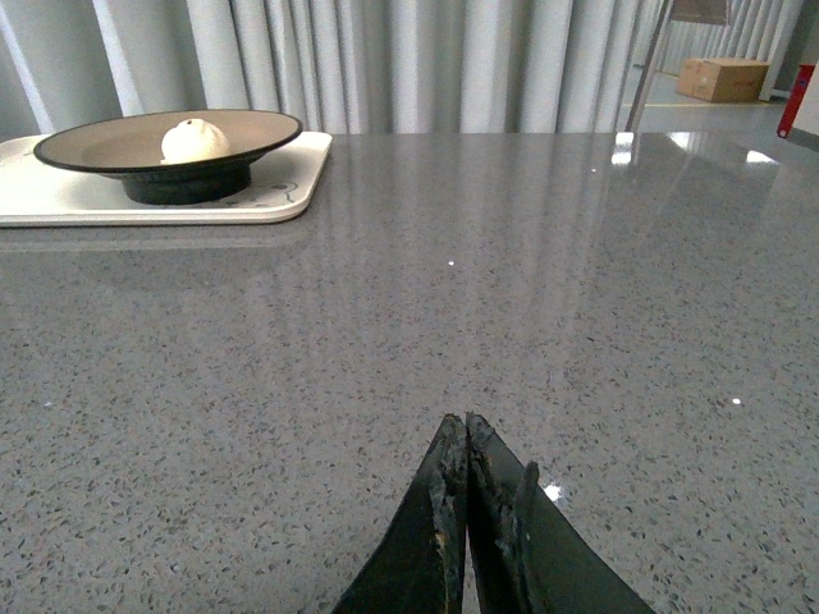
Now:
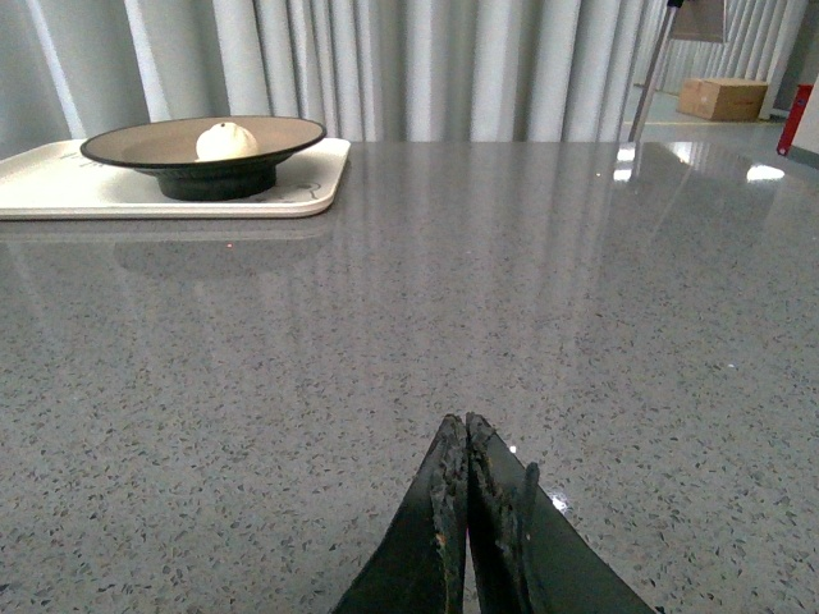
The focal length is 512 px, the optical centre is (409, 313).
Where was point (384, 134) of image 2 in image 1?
[369, 126]
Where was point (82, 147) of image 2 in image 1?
[36, 149]
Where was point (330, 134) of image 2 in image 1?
[312, 127]
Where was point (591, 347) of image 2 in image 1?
[582, 376]
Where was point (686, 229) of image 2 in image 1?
[686, 233]
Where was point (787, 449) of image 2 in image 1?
[801, 510]
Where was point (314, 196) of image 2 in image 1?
[289, 198]
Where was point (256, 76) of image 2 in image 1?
[232, 65]
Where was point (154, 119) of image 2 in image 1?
[125, 112]
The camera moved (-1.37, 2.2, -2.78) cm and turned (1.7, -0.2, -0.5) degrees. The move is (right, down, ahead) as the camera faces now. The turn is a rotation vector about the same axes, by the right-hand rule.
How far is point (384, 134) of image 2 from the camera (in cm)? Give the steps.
Match in image 1: (369, 126)
Lens distortion: small
Without the rotation = (369, 126) rotated by (-1.7, 0.2, 0.5) degrees = (373, 143)
Shift in x = 373 - 384 = -11 px
Pixels from centre = 373 - 409 = -36 px
Depth = (focal length * move right - pixels from centre * move ahead) / shift = (512 * (-1.37) - (-36) * (-2.78)) / (-11) = (-701.44 - 100.08) / (-11) = -801.52 / (-11) = 72.9 cm
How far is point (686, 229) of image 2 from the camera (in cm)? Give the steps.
Match in image 1: (686, 233)
Lens distortion: small
Without the rotation = (686, 233) rotated by (-1.7, 0.2, 0.5) degrees = (688, 251)
Shift in y = 251 - 229 = 22 px
Pixels from centre = 251 - 313 = -62 px
Depth = (focal length * move down - pixels from centre * move ahead) / shift = (512 * 2.2 - (-62) * (-2.78)) / 22 = (1126.4 - 172.36) / 22 = 954.04 / 22 = 43.4 cm
